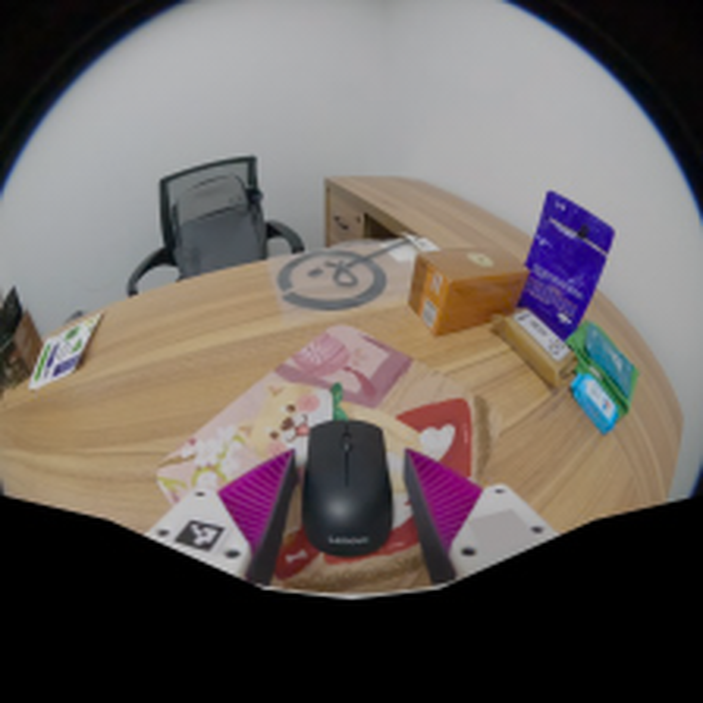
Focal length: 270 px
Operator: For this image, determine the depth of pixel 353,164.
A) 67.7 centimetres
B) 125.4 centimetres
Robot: B) 125.4 centimetres
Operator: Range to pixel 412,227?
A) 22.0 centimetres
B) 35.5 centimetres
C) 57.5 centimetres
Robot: C) 57.5 centimetres
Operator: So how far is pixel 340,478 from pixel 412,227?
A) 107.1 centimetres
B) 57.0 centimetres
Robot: B) 57.0 centimetres
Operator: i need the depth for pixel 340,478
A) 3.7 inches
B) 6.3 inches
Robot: B) 6.3 inches
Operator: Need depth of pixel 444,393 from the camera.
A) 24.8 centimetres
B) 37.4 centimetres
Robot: A) 24.8 centimetres
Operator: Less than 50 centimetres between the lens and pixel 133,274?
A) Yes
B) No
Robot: B) No
